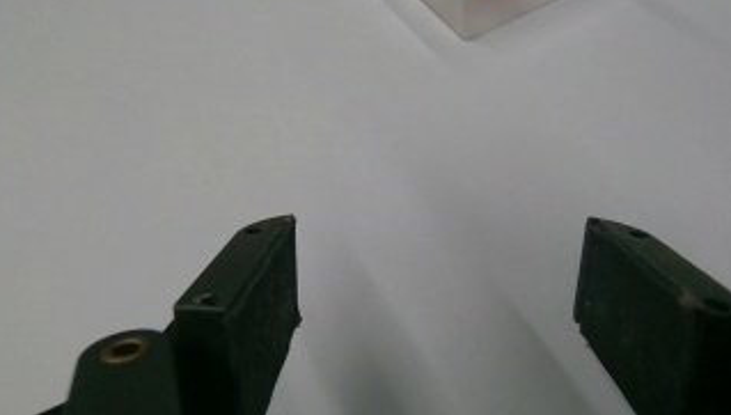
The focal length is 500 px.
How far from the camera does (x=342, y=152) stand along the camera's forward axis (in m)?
0.156

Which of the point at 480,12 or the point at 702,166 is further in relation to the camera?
the point at 480,12

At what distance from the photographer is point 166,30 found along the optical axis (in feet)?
0.690

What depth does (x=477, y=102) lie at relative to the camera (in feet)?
0.516

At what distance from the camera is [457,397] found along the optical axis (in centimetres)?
11.0

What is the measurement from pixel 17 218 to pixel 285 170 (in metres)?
0.091

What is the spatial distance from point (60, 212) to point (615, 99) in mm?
178

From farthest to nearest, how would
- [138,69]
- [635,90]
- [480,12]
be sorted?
[138,69] → [480,12] → [635,90]

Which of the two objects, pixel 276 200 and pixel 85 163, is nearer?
pixel 276 200

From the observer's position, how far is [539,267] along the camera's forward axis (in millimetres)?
123

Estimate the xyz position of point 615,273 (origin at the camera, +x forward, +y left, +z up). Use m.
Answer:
(0.082, -0.042, -0.011)

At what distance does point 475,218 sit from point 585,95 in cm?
5.6

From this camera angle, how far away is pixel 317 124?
16.4 centimetres

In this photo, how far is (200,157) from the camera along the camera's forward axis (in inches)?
6.56

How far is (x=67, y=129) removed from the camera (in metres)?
0.187

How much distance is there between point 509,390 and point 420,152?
7.2 cm

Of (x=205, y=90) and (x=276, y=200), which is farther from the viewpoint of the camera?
(x=205, y=90)

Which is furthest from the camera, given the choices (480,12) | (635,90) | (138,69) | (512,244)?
(138,69)

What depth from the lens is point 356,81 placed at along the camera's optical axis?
6.79 inches

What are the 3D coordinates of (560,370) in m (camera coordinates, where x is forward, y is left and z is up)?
(0.109, -0.044, -0.036)

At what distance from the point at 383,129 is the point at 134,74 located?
0.107 metres

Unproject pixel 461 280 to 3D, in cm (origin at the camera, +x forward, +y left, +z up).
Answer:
(12.5, -2.5, -1.9)
